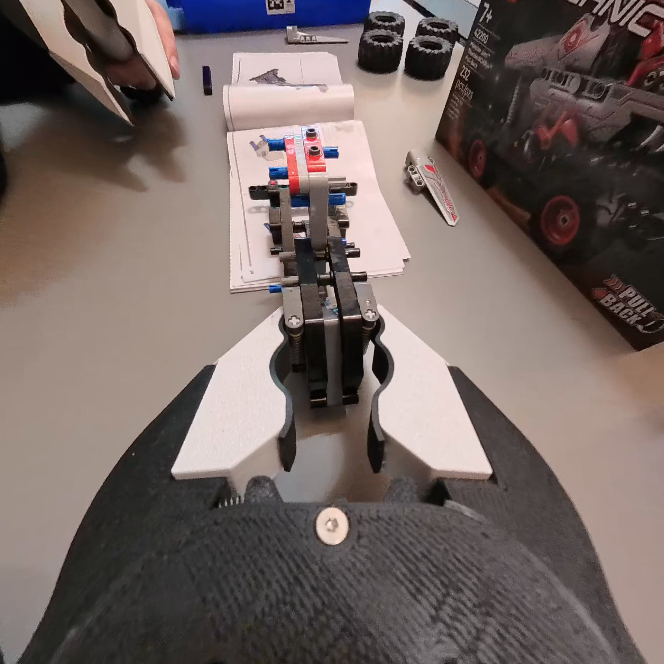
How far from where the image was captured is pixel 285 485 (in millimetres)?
144

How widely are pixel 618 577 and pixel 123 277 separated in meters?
0.330

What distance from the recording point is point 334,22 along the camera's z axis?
16.52 inches

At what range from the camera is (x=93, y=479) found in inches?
5.56

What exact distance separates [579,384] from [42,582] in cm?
29.7

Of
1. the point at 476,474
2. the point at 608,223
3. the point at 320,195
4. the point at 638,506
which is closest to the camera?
the point at 476,474

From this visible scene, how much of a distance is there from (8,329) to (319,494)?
0.717ft

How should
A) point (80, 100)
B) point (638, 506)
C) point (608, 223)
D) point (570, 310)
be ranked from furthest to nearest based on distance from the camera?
point (80, 100) → point (570, 310) → point (608, 223) → point (638, 506)

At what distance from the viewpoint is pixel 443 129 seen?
28.0cm

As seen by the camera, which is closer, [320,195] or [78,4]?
[320,195]

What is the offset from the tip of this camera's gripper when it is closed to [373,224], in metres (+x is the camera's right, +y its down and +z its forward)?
(0.035, -0.075, 0.079)

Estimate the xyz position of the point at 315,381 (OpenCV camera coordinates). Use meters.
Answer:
(-0.007, 0.023, 0.129)

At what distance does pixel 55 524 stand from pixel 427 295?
24.3 cm

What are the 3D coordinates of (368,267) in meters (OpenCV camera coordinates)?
(0.028, -0.049, 0.210)

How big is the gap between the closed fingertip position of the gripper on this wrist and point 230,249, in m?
0.109

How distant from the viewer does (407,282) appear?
0.676 feet

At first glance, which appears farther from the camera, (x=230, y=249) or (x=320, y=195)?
(x=230, y=249)

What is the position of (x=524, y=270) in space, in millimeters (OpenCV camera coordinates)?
(148, -47, 215)

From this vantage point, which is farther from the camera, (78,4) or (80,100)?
(80,100)

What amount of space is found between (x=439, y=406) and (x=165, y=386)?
0.155 m

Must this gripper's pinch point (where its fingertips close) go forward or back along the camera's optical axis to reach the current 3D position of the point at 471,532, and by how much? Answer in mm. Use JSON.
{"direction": "back", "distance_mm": 104}

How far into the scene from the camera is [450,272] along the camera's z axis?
212mm

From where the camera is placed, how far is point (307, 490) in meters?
0.143

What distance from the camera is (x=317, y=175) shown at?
0.113 metres

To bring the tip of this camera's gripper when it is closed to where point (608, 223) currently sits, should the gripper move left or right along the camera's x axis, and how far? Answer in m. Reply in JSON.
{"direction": "right", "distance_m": 0.176}

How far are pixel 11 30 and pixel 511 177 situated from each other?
1.540 ft

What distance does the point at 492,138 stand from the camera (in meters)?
0.233
